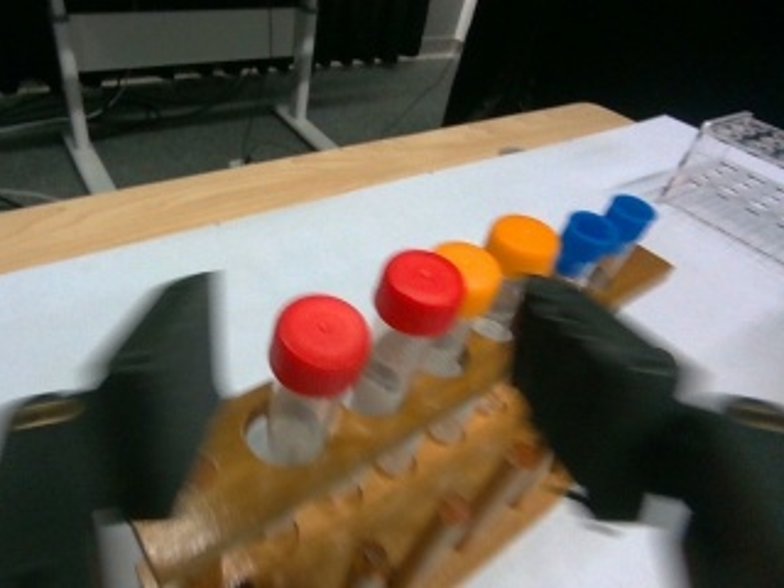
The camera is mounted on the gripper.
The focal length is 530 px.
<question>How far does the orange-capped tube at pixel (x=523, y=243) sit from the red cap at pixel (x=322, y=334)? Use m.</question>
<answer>0.078</answer>
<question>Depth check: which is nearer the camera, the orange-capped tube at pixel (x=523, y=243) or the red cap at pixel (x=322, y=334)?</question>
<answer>red cap</answer>
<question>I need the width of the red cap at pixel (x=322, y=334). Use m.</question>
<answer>0.021</answer>
